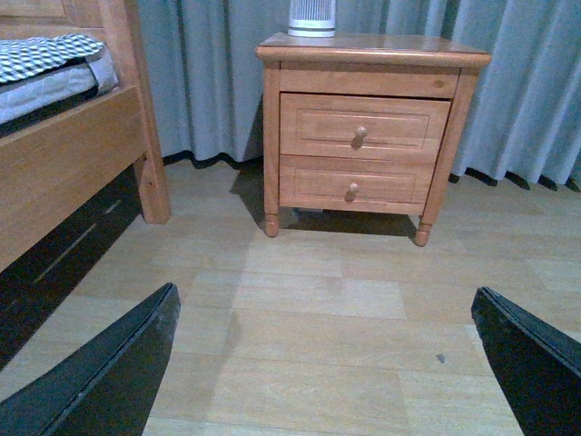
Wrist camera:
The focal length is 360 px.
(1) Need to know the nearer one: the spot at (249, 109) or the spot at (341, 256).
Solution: Should be the spot at (341, 256).
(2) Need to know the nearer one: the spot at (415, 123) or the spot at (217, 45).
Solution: Should be the spot at (415, 123).
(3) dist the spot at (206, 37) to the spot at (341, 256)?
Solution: About 0.740 m, straight-line.
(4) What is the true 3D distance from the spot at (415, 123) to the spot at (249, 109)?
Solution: It's about 0.533 m.
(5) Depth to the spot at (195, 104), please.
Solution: Somewhere near 1.133 m.
